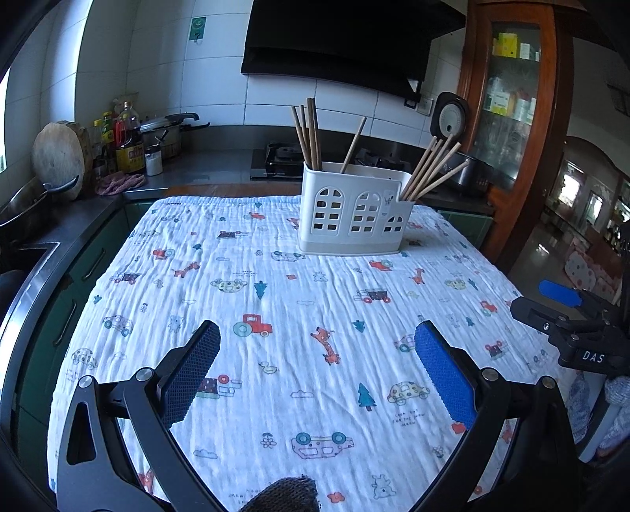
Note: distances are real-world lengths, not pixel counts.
The point at [426, 127] and the point at [399, 333] are 135 cm apart.
The point at [475, 321] and the point at [234, 197] are 58 cm apart.
The point at [159, 328] and the point at [486, 293] are 53 cm apart.
The estimated depth of the point at [234, 197] from the camera is 57 cm.
